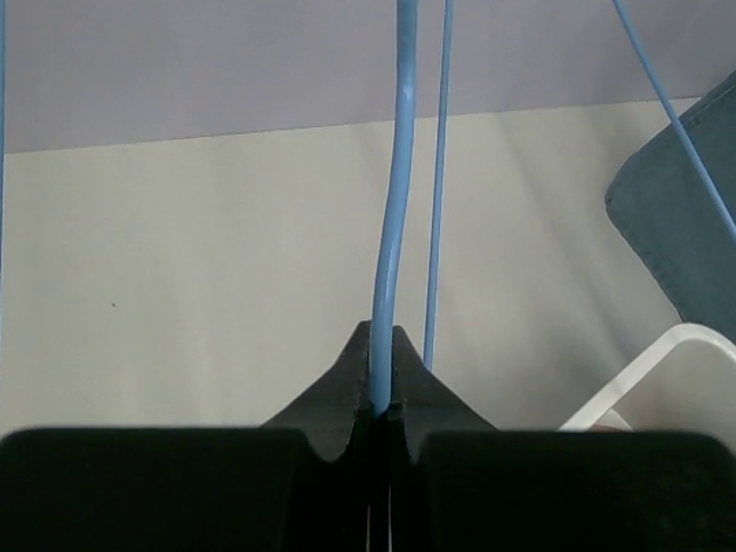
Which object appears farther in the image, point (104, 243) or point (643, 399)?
point (104, 243)

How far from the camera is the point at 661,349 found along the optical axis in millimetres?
378

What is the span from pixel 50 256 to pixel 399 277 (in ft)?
1.104

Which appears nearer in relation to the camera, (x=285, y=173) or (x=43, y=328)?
(x=43, y=328)

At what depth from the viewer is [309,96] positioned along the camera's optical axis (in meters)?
0.583

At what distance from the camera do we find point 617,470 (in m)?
0.032

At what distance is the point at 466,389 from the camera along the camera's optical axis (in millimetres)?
519

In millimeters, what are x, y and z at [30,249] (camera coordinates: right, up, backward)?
(-317, 25, -512)

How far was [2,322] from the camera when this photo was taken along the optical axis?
478 millimetres

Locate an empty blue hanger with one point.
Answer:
(402, 145)

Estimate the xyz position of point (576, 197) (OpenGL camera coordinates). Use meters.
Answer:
(0.258, 0.097, -0.649)

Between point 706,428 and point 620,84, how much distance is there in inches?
18.65

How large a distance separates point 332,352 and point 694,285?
0.406 meters

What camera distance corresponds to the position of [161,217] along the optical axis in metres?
0.548

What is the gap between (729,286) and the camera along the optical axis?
20.97 inches

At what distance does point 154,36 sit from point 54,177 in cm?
18.8

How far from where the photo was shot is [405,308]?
1.796ft
